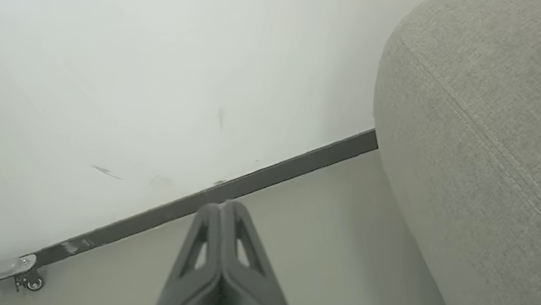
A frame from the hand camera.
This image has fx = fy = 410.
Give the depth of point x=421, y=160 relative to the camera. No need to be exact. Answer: 14 in
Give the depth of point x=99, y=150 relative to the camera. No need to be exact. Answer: 29 in
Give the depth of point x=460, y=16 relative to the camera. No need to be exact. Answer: 15 in
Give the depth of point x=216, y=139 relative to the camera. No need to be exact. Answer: 30 in
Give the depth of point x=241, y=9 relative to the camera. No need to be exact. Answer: 25 in
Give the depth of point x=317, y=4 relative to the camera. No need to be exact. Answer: 26 in
